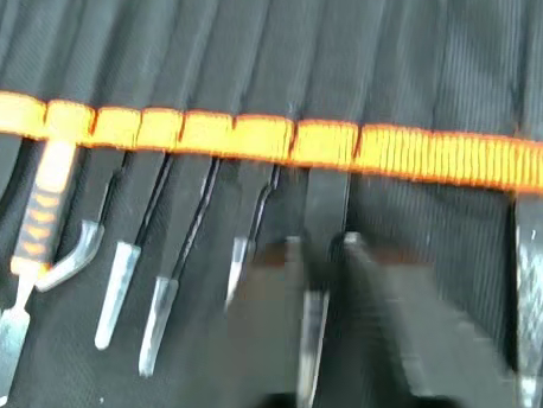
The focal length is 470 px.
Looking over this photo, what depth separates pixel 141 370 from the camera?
10.8 centimetres

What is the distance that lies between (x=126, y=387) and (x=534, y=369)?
87 mm

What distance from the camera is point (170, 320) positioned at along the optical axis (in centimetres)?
10.7

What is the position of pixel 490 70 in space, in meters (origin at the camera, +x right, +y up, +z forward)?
(0.047, 0.029, 0.098)

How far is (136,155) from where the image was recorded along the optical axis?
11.7cm

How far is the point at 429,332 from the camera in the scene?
0.216ft

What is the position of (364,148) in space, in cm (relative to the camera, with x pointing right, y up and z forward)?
(2.0, 1.2, 10.2)

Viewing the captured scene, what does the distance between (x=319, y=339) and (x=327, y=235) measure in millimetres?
22

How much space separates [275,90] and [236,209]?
29mm

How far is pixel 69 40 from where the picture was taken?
12.7 centimetres

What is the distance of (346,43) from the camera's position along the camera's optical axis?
0.348 feet

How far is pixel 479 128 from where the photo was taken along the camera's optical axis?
0.096m

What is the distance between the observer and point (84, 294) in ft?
0.377

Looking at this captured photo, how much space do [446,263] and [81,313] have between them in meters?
0.086

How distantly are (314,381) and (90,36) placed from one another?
10.3cm

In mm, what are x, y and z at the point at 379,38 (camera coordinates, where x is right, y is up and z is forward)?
(26, 39, 110)

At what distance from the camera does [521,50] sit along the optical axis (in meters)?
0.099

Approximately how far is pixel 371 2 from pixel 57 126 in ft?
0.278
